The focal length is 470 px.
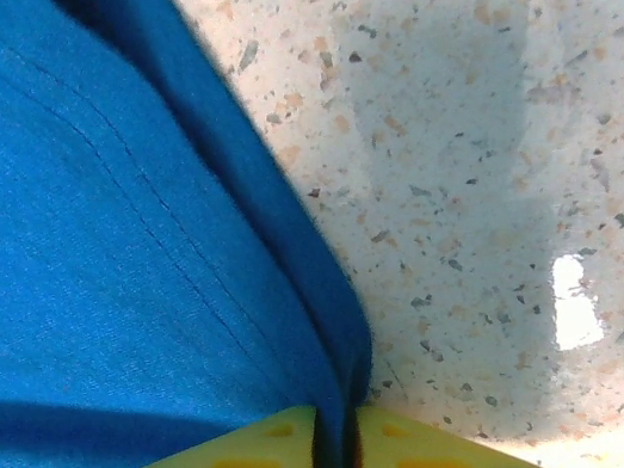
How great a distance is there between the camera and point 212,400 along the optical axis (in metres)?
0.096

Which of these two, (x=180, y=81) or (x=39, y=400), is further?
(x=39, y=400)

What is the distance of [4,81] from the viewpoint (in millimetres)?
81

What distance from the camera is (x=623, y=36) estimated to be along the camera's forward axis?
2.48 inches

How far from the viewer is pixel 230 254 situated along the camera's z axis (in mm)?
85

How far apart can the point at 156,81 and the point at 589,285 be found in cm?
7.9

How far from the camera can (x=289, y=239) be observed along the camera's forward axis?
83 millimetres

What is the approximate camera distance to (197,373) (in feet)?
0.310

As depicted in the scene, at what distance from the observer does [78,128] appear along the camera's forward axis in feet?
0.272

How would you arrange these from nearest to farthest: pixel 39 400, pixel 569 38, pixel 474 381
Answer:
pixel 569 38 → pixel 474 381 → pixel 39 400

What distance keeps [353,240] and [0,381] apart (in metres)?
0.088

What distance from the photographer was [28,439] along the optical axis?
0.109 meters

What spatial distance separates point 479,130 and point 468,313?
31mm

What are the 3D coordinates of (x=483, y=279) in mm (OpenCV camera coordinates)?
(29, 8, 78)

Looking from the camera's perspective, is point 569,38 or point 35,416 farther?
point 35,416

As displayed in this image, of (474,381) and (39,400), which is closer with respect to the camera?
(474,381)

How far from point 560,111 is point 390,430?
0.057 meters

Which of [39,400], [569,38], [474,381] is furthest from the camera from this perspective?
[39,400]

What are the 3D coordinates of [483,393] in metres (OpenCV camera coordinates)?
(0.032, 0.030, 0.085)

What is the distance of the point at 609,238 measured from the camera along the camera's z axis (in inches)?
2.82

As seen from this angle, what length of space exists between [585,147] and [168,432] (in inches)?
3.83

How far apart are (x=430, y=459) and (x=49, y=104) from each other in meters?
0.085

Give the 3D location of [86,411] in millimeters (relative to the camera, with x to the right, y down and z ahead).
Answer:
(-51, 40, 105)
